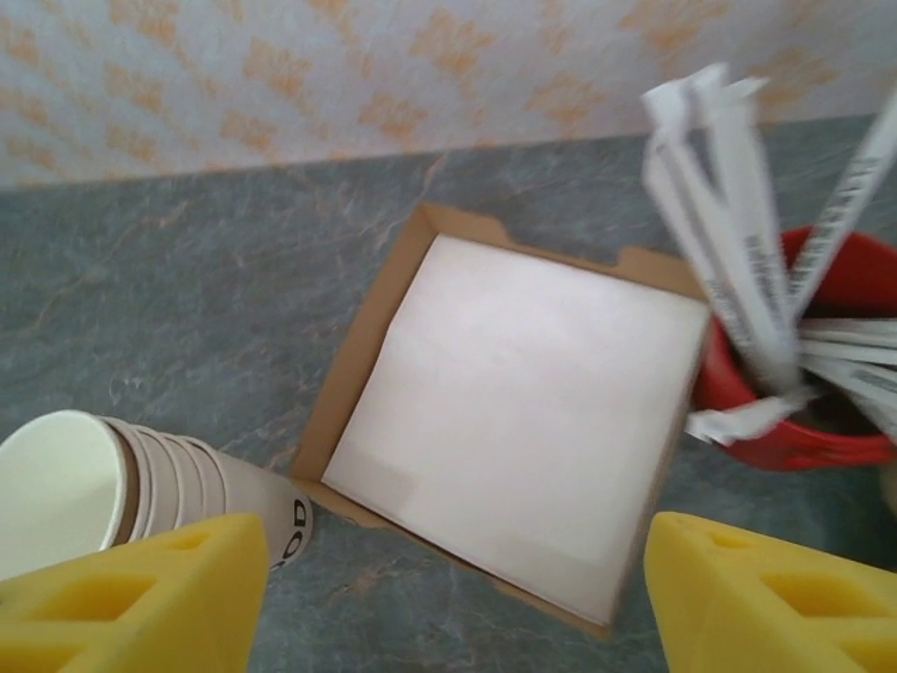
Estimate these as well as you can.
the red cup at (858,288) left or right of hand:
right
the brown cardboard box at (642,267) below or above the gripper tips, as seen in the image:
above
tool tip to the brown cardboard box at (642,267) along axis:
10 inches
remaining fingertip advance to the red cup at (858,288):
7 inches
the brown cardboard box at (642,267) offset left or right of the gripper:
5 inches right
